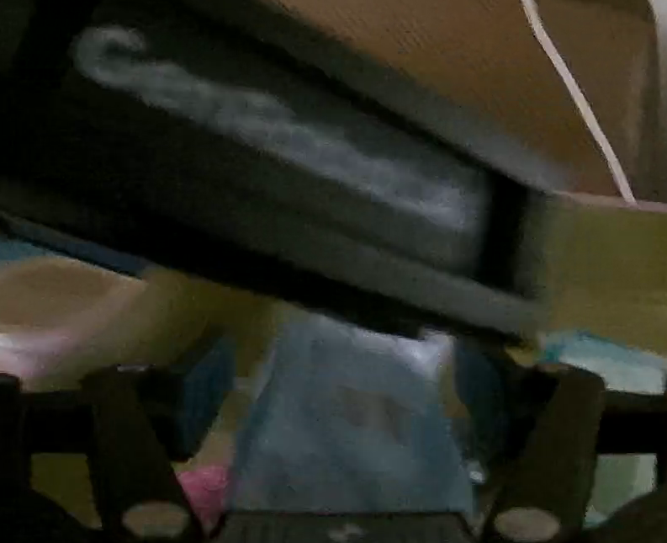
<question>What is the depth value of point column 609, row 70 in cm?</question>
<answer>The depth is 42.2 cm.</answer>
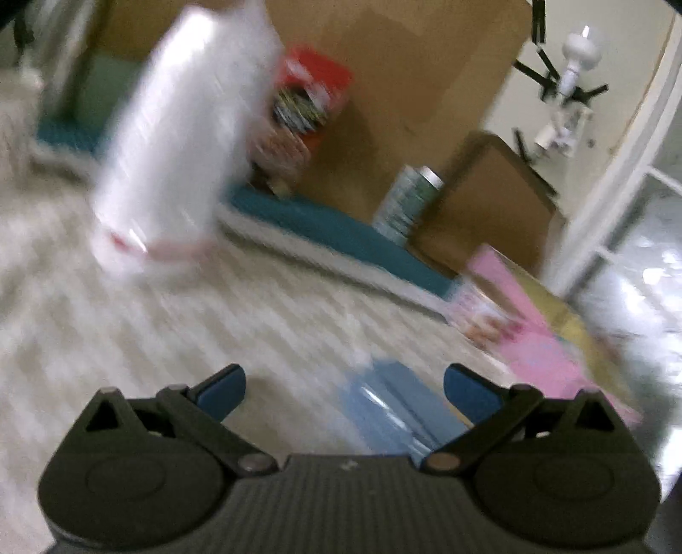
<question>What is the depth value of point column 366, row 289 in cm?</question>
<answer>The depth is 29.5 cm.</answer>
